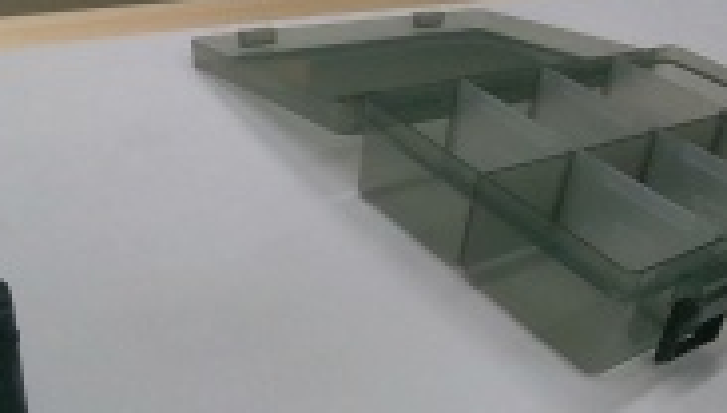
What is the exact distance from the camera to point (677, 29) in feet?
1.98

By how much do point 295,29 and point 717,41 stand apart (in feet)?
0.98

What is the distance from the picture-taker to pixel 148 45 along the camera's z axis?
0.44 meters

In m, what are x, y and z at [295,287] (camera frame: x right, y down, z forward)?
(-0.022, 0.027, 0.283)

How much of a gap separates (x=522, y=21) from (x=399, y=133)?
288 mm

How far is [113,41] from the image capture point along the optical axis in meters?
0.44

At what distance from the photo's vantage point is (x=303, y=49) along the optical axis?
1.510 ft

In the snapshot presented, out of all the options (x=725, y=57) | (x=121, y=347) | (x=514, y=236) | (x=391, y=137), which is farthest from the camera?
(x=725, y=57)

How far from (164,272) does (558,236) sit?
125 mm

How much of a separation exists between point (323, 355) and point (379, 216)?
8.6cm

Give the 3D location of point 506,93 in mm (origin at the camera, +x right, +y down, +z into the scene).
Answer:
(61, -48, 371)

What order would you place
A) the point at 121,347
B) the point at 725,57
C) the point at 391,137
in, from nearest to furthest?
1. the point at 121,347
2. the point at 391,137
3. the point at 725,57

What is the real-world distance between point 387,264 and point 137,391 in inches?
4.09

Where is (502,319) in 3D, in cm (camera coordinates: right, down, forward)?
(4.6, 3.8, 28.4)

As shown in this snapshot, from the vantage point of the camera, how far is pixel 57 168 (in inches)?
12.92

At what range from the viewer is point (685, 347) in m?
0.27

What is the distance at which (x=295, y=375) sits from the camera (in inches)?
9.69

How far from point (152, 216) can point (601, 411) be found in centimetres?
16.7

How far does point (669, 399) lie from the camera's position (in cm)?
26.0

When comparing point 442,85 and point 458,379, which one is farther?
point 442,85

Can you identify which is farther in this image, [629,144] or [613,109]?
[613,109]

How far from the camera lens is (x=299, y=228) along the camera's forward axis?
31.5 centimetres

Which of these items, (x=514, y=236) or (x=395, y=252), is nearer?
(x=514, y=236)
